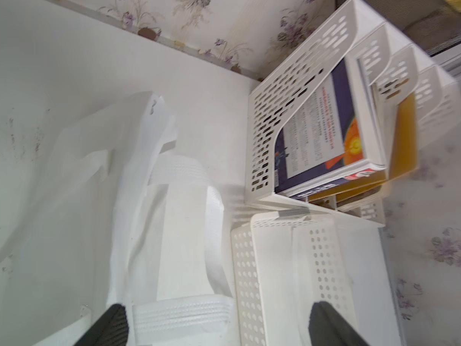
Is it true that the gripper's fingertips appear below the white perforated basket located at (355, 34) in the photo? Yes.
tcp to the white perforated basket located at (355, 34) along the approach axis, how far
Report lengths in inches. About 13.7 inches along the axis.
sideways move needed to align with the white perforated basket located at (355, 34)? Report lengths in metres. For the white perforated basket located at (355, 34): 0.194 metres to the right.
